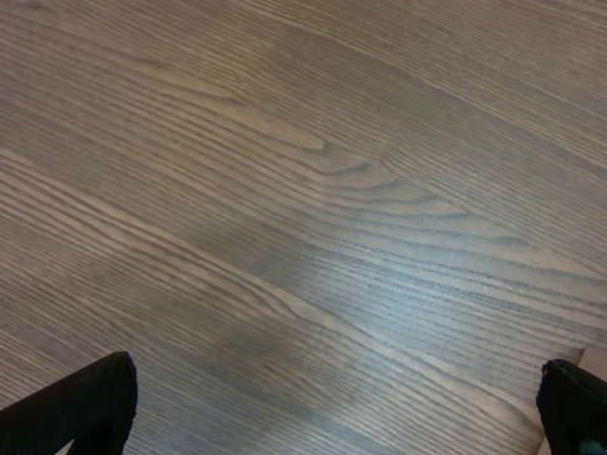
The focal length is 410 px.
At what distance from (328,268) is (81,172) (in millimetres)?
206

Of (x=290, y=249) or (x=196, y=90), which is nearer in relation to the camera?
(x=290, y=249)

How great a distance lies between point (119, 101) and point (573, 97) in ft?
1.280

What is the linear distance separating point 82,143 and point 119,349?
0.163 m

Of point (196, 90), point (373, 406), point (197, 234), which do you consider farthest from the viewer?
point (196, 90)

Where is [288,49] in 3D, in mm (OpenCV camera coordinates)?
(-12, -152, 354)

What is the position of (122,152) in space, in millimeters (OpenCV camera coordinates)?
(-142, -59, 338)

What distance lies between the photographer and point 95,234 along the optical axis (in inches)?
12.84

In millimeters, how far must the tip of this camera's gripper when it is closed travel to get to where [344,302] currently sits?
224

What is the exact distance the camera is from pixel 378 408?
0.991ft

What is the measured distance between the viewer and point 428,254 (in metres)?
0.322

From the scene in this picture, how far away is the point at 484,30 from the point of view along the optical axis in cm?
35.7

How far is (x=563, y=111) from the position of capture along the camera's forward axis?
13.51 inches

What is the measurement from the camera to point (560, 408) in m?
0.082

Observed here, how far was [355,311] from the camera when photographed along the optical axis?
0.315 m

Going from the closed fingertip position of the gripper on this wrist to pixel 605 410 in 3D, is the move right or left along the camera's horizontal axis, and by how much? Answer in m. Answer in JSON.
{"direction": "right", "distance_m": 0.046}

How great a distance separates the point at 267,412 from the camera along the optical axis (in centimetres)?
30.3

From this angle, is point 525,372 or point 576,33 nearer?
point 525,372

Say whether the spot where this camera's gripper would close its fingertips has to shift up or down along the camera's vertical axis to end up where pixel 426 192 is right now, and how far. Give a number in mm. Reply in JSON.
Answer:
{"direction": "up", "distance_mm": 63}

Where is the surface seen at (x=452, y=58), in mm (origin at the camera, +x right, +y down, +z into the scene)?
(132, -150, 352)

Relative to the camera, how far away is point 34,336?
31.3 centimetres

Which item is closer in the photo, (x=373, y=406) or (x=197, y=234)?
(x=373, y=406)

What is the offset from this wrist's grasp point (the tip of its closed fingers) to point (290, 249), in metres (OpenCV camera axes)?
(-0.018, -0.017, 0.229)

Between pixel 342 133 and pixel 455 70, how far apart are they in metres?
0.119

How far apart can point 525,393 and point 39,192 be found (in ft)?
1.331

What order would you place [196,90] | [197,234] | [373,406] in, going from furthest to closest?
1. [196,90]
2. [197,234]
3. [373,406]

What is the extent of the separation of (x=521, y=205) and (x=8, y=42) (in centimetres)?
44.2
